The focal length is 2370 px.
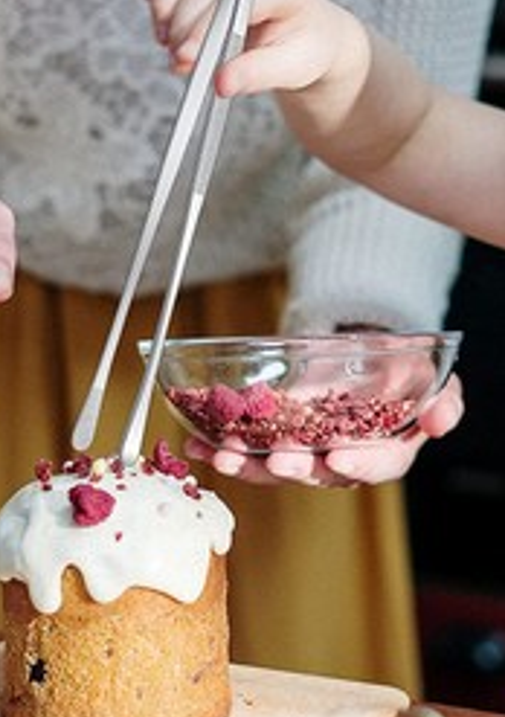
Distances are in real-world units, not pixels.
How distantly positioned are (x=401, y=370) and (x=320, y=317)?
0.25 meters

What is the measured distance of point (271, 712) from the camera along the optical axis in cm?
108

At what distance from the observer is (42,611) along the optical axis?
1025mm

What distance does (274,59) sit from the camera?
1.18 meters

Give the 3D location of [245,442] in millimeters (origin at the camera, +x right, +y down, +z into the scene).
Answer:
(-3, 41, 1145)

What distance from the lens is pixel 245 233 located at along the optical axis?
155 cm

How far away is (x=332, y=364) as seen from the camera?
1183 mm

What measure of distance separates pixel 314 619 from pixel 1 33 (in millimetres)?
432

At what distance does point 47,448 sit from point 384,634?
0.26 meters

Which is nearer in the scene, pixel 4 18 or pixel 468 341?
pixel 4 18

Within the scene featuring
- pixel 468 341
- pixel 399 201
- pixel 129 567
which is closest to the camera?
pixel 129 567

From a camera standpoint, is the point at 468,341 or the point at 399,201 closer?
the point at 399,201

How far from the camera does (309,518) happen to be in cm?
156

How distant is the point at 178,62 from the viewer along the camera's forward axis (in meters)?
1.12

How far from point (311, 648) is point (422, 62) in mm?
389

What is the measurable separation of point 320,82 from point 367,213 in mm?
193

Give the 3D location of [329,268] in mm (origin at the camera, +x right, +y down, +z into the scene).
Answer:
(47, -55, 1444)

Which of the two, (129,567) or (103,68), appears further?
(103,68)

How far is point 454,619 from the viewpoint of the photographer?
2.47 m

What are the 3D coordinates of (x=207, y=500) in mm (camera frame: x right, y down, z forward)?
(-20, 64, 1071)

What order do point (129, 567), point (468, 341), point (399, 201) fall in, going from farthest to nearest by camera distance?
point (468, 341) > point (399, 201) > point (129, 567)

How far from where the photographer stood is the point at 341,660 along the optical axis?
61.9 inches

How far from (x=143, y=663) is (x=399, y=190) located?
16.7 inches
